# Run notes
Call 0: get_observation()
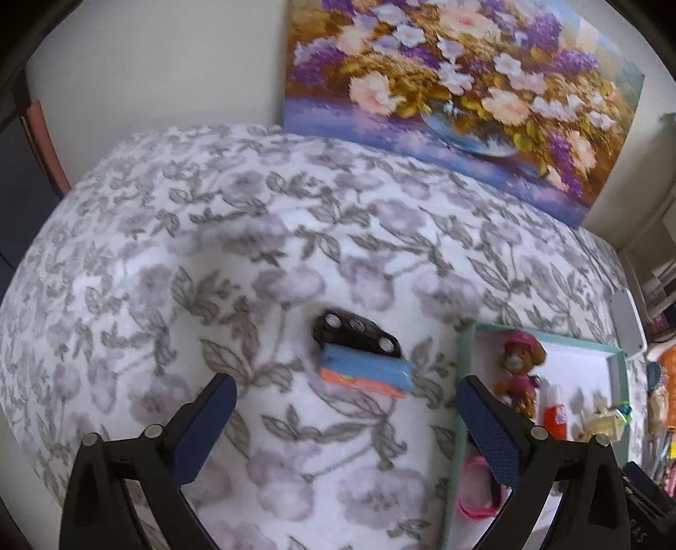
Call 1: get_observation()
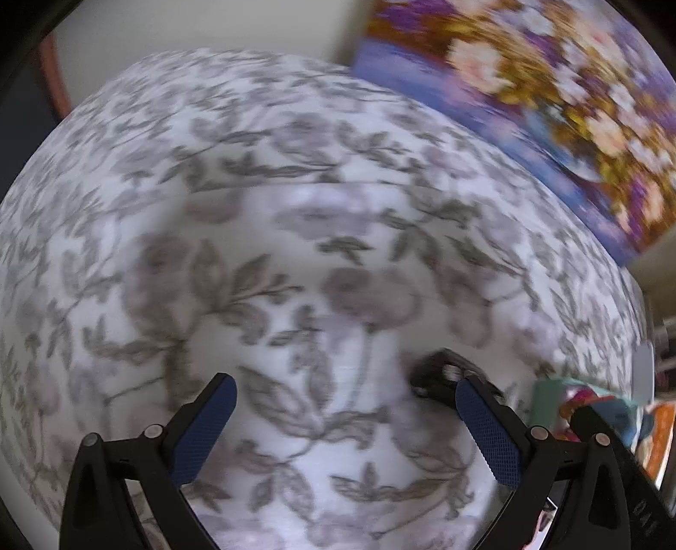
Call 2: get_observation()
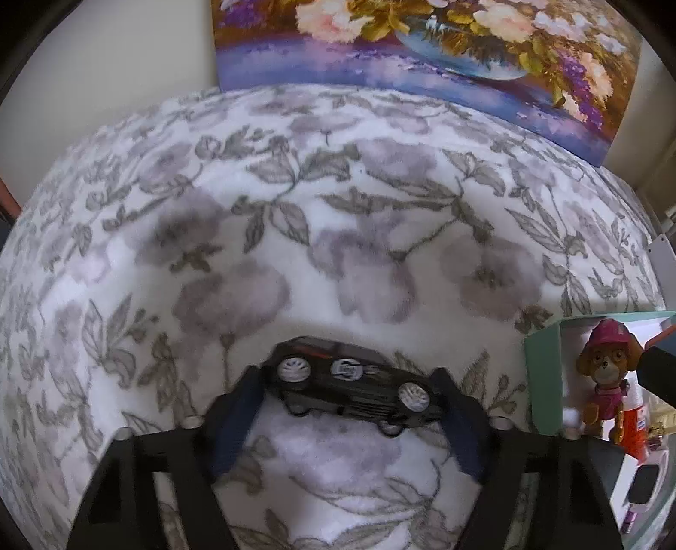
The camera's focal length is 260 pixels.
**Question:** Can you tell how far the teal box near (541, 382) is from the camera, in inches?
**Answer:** Roughly 3.9 inches.

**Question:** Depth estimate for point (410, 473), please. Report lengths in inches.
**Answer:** Roughly 3.7 inches.

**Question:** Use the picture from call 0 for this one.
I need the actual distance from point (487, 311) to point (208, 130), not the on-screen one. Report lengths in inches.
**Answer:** Roughly 22.8 inches.

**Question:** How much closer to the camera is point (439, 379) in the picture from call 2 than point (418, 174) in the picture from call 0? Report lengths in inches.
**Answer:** 10.6 inches.

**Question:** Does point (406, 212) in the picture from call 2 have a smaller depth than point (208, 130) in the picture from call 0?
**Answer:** Yes.

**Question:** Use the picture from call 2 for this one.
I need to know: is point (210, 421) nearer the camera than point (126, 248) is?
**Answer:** Yes.

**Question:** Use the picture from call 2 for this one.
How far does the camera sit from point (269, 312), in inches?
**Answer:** Roughly 5.2 inches.

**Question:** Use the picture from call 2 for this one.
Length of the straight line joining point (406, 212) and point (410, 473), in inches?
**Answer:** Roughly 5.8 inches.

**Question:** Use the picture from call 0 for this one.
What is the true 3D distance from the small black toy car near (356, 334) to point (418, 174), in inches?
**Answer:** Roughly 11.3 inches.

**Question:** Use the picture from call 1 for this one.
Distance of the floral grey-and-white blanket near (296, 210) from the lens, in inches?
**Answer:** Roughly 7.6 inches.

